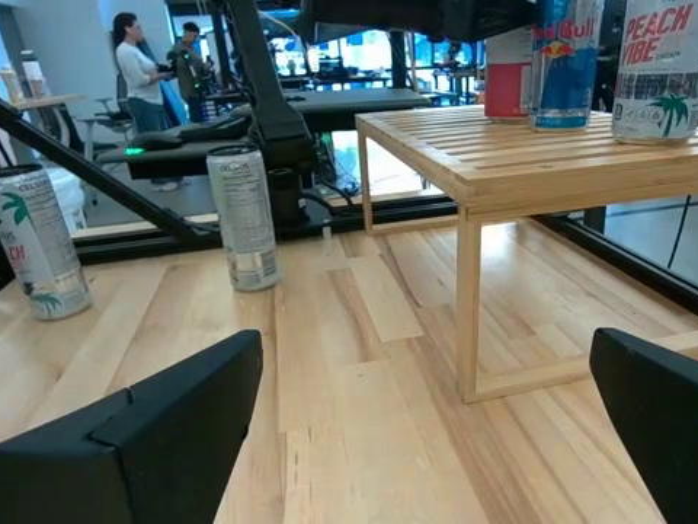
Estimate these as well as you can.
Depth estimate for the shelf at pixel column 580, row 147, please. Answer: 333 mm
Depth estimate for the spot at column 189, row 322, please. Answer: 496 mm
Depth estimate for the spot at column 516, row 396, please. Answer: 341 mm
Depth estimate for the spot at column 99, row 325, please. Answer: 509 mm
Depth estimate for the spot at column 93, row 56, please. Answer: 4767 mm
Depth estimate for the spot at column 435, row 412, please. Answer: 336 mm
